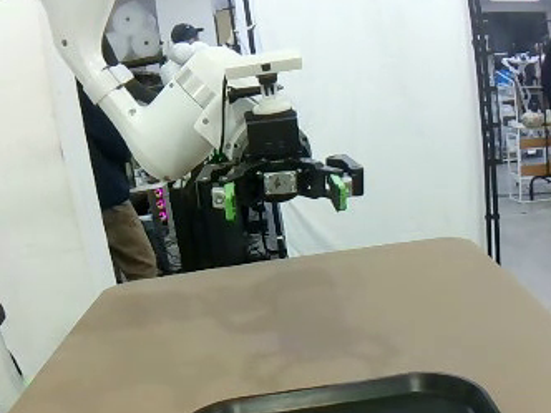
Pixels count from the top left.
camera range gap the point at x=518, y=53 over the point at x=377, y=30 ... 3.44 metres.
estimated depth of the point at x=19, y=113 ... 1.70 metres.
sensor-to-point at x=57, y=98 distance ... 1.72 metres.
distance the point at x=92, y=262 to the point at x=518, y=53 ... 4.50 metres.
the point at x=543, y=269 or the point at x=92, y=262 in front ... The point at x=92, y=262.
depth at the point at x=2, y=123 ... 1.70 metres.
